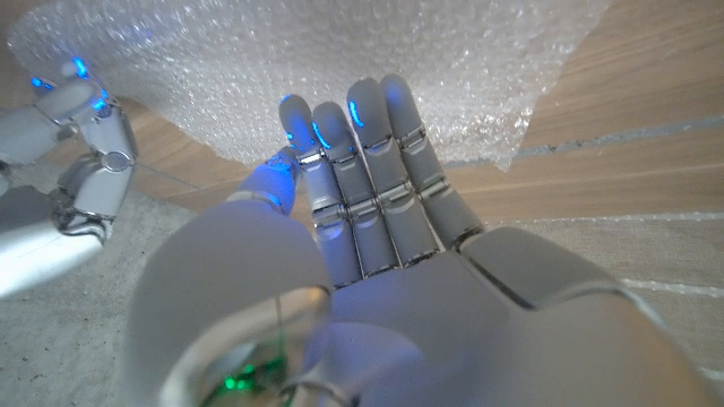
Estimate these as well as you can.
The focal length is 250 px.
**Question:** From the camera's point of view, is the spot at pixel [318, 68] or the spot at pixel [605, 157] farther away?
1) the spot at pixel [318, 68]
2) the spot at pixel [605, 157]
**Answer:** 2) the spot at pixel [605, 157]

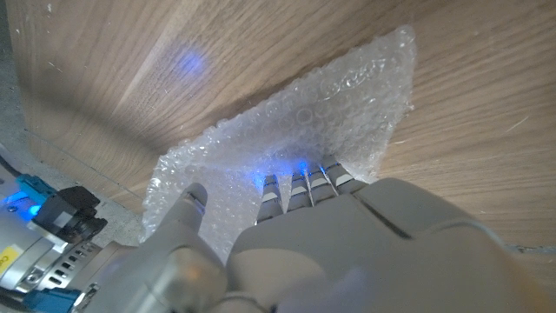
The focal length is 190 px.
**Question:** From the camera's point of view, is the wrap at [303, 122] or the spot at pixel [124, 123] farther away?
1) the spot at pixel [124, 123]
2) the wrap at [303, 122]
**Answer:** 1) the spot at pixel [124, 123]

